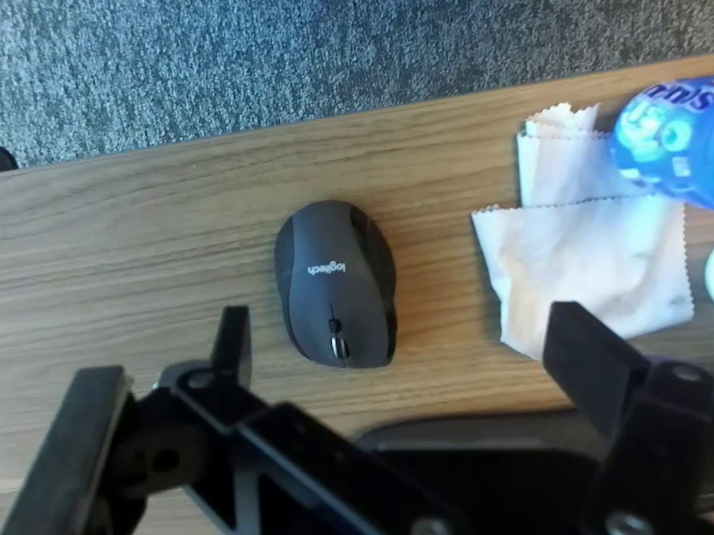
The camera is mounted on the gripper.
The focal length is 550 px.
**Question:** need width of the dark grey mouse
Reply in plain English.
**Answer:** Around 2.6 inches, I'd say.

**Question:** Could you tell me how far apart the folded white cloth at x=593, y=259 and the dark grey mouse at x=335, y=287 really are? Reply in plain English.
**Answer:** They're about 5.5 inches apart.

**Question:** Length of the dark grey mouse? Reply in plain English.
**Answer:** 3.7 inches or so.

